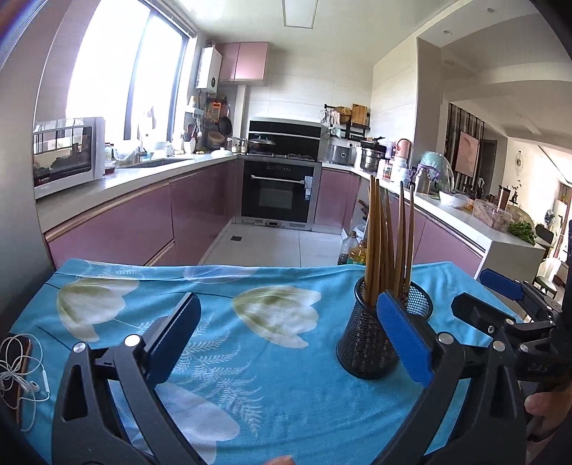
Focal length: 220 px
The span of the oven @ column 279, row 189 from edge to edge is 830mm.
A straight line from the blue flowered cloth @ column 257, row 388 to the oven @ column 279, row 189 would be 2253mm long.
